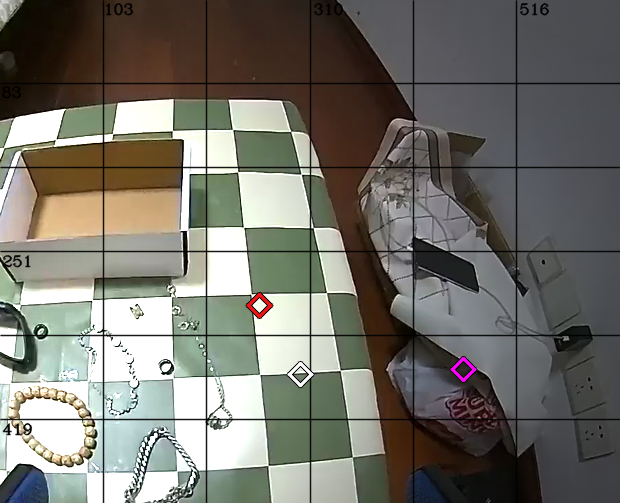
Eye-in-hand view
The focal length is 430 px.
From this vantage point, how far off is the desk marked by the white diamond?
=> 37.5 centimeters.
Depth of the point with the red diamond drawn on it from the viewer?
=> 40.3 centimeters.
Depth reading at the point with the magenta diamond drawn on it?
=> 71.3 centimeters.
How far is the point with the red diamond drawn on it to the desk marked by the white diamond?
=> 7.7 centimeters.
